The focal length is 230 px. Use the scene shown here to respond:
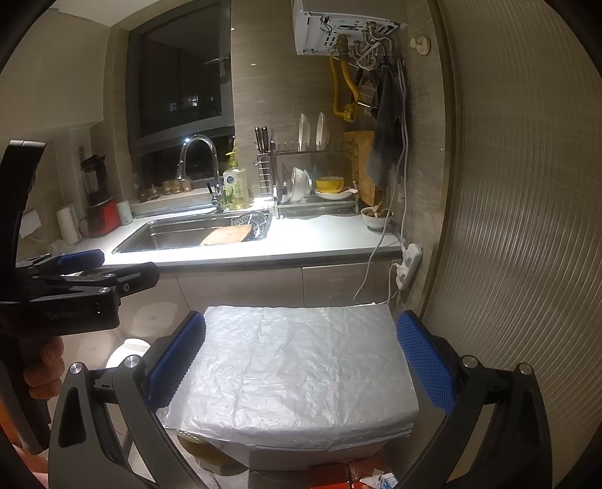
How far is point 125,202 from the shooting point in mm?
1098

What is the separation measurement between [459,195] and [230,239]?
2.524 ft

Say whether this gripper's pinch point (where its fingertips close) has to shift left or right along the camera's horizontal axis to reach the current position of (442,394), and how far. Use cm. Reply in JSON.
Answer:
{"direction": "right", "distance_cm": 5.2}

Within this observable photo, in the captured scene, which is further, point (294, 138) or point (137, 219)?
point (137, 219)

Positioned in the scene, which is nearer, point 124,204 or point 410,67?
point 410,67

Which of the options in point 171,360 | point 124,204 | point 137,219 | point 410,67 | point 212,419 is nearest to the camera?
point 171,360

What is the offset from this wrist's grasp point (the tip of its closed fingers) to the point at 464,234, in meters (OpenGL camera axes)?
(0.312, 0.062, -0.234)

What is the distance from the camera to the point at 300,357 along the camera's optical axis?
532mm

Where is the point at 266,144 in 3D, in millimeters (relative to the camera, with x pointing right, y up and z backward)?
(-140, 429, -890)

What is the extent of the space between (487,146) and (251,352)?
26.72 inches

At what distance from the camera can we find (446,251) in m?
0.42

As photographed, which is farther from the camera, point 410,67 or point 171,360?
point 410,67

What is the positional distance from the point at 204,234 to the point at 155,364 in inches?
46.84

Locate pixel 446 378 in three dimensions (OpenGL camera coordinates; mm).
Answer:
(54, -48, -63)

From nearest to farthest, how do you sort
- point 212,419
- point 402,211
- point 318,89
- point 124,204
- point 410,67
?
point 212,419 → point 410,67 → point 402,211 → point 318,89 → point 124,204

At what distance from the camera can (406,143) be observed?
57.0cm

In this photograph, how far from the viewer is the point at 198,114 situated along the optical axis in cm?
111.0

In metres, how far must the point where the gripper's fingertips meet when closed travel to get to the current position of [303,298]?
0.67

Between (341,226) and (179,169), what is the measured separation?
0.74 m

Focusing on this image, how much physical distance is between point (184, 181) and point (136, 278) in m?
1.35

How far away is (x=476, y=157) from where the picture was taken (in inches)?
11.63

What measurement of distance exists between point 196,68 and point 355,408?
1693mm

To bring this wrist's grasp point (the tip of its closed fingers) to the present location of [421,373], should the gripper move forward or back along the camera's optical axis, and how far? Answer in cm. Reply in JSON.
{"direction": "back", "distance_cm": 4.9}

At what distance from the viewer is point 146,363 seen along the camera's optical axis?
0.215 ft

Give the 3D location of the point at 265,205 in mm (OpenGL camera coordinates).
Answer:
(-181, 218, -1168)

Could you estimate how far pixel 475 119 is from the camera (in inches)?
10.56

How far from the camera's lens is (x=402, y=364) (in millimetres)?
475
